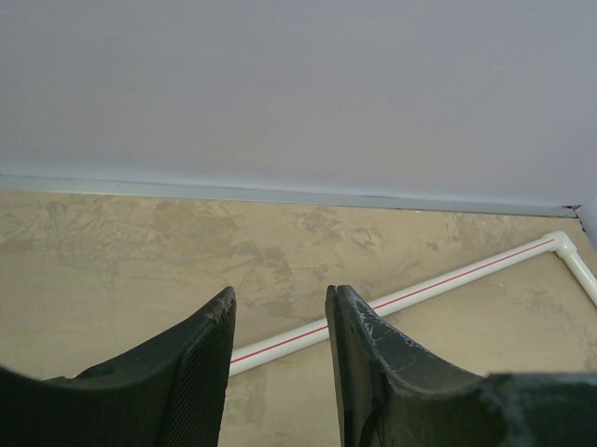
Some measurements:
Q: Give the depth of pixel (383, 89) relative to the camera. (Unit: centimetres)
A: 49 centimetres
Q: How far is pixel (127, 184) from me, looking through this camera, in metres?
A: 0.55 metres
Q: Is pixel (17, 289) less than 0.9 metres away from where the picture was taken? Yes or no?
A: yes
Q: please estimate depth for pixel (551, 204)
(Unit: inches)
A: 33 inches
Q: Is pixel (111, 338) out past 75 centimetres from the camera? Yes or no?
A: no
